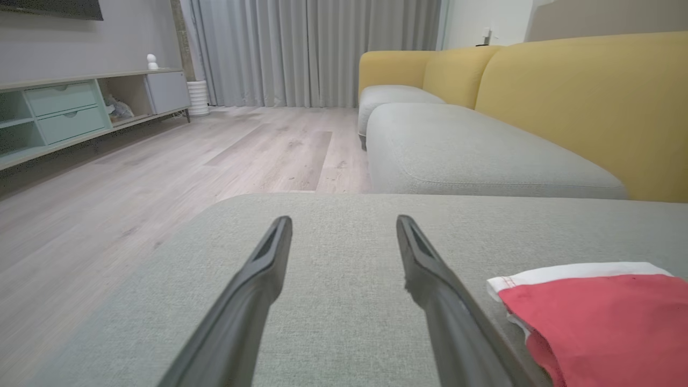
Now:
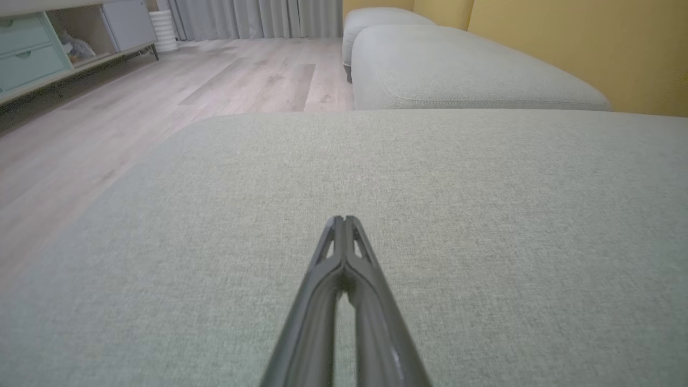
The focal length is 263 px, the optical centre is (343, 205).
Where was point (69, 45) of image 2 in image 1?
[111, 107]
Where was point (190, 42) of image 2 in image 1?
[220, 107]
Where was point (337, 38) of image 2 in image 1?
[353, 109]
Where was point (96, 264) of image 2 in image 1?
[120, 371]
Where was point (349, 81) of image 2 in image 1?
[364, 150]
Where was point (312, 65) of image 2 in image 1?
[329, 133]
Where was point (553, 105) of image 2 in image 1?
[568, 188]
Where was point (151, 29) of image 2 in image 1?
[186, 96]
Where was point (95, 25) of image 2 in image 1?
[137, 91]
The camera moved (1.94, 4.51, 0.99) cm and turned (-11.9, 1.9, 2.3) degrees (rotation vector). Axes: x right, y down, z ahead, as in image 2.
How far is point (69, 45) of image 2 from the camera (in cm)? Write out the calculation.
Same point in image 1: (111, 107)
Lens distortion: too large to triangulate
Depth by eye ≈ 163.0 cm
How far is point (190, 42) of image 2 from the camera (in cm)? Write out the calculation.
Same point in image 1: (220, 107)
Lens distortion: small
With the camera's turn undone = (220, 107) rotated by (11.9, -1.9, -2.3) degrees = (190, 42)
Shift in x = 190 - 190 = 0 px, too small to triangulate
Depth by eye ≈ 305.6 cm
